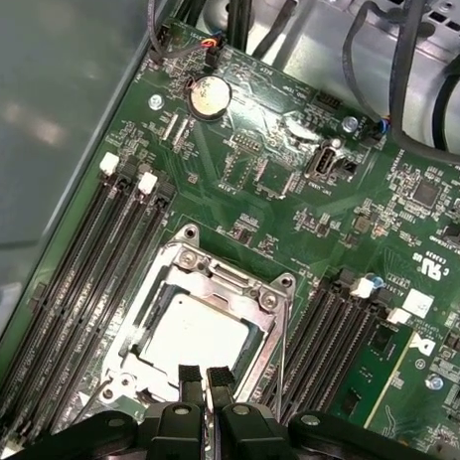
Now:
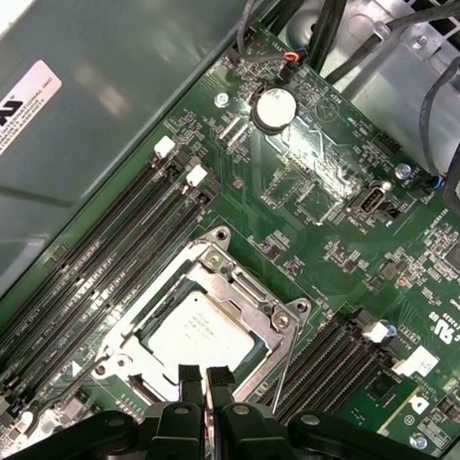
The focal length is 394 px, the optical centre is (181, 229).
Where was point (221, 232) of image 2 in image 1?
[189, 231]
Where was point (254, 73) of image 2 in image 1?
[181, 67]
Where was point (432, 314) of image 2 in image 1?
[415, 255]
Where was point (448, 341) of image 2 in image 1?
[438, 277]
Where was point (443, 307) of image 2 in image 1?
[424, 246]
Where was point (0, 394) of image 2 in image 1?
[16, 444]
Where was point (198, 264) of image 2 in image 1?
[174, 267]
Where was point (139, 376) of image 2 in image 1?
[146, 390]
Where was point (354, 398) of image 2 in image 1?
[359, 358]
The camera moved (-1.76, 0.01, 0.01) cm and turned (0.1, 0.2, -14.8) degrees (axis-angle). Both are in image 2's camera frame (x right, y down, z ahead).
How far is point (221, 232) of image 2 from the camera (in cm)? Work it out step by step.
Match in image 1: (189, 231)
Lens distortion: small
Without the rotation = (189, 231) rotated by (-0.1, -0.2, 14.8) degrees = (187, 233)
Shift in x = 187 − 221 = -34 px
Pixels from centre = 187 − 181 = 6 px
Depth = (focal length × move right − pixels from centre × move ahead) / shift = (394 × (-1.76) − 6 × 0.01) / (-34) = (-693.44 − 0.06) / (-34) = -693.5 / (-34) = 20.4 cm
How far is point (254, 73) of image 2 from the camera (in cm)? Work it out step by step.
Match in image 1: (181, 67)
Lens distortion: small
Without the rotation = (181, 67) rotated by (-0.1, -0.2, 14.8) degrees = (221, 73)
Shift in x = 221 − 254 = -33 px
Pixels from centre = 221 − 181 = 40 px
Depth = (focal length × move right − pixels from centre × move ahead) / shift = (394 × (-1.76) − 40 × 0.01) / (-33) = (-693.44 − 0.4) / (-33) = -693.84 / (-33) = 21.0 cm
